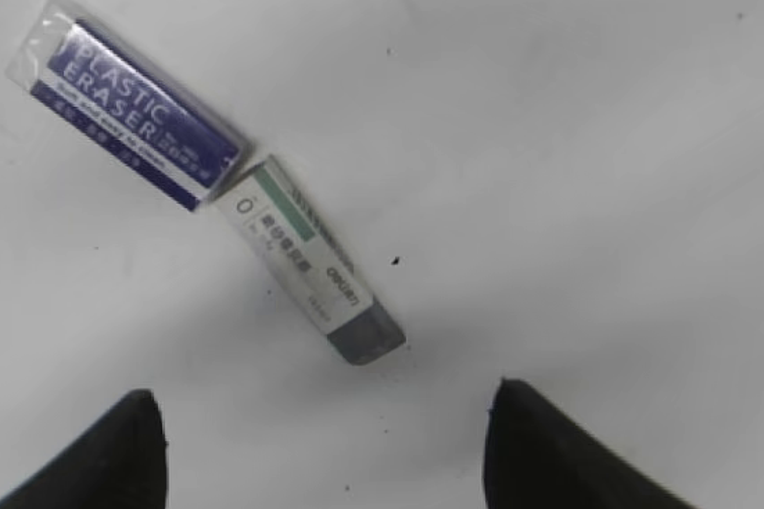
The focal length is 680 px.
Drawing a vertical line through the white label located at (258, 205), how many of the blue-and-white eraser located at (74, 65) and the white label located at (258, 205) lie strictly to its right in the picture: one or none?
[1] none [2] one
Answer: 1
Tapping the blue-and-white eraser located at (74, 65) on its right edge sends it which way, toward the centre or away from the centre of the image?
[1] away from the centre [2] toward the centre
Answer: 1
